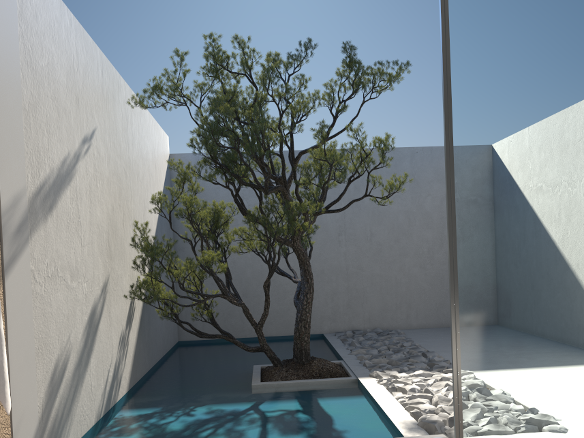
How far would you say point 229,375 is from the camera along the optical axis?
626 cm

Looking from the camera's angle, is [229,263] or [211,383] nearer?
[211,383]

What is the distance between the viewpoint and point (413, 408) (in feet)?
14.1

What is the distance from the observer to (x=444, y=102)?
3.20 meters

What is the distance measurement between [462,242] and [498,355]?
637 millimetres

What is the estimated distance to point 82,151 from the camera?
458 centimetres

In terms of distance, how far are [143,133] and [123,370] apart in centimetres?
288

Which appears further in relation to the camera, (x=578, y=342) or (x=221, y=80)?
(x=221, y=80)

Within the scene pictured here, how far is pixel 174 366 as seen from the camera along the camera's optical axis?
22.9ft

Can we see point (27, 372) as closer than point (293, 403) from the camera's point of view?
Yes

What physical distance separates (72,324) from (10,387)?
1051 millimetres

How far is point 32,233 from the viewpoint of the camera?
3.47m

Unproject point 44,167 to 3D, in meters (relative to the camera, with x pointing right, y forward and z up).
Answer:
(-1.50, 3.75, 0.31)

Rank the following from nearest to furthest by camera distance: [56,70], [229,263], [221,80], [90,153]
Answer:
[56,70], [90,153], [221,80], [229,263]

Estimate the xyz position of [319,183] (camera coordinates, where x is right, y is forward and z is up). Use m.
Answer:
(0.24, 5.24, 0.30)

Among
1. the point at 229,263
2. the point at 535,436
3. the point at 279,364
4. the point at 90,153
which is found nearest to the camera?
the point at 535,436

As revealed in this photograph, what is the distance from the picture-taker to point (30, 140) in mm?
3546

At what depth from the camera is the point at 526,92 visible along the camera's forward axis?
127 inches

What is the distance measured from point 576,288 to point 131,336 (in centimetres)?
409

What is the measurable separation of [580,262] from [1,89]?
3.16m

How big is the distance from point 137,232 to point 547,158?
4.38 m

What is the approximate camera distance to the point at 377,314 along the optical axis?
899 cm

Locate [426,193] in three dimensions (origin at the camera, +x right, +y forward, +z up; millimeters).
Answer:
(2033, 9136, 379)
